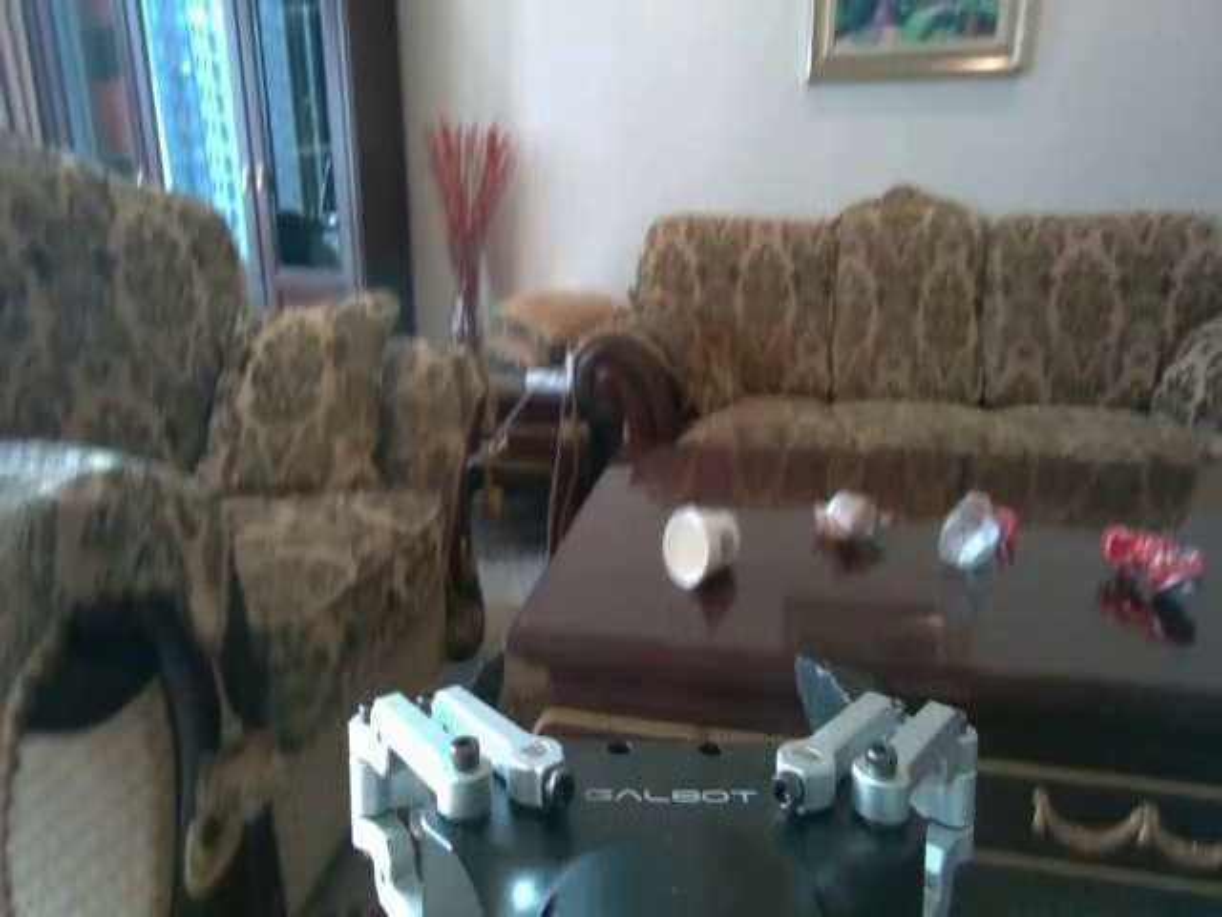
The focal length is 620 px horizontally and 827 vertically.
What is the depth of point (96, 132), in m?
2.768
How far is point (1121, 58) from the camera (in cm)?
227.2
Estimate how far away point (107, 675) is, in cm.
67.5
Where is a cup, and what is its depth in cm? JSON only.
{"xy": [701, 547], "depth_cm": 81.3}
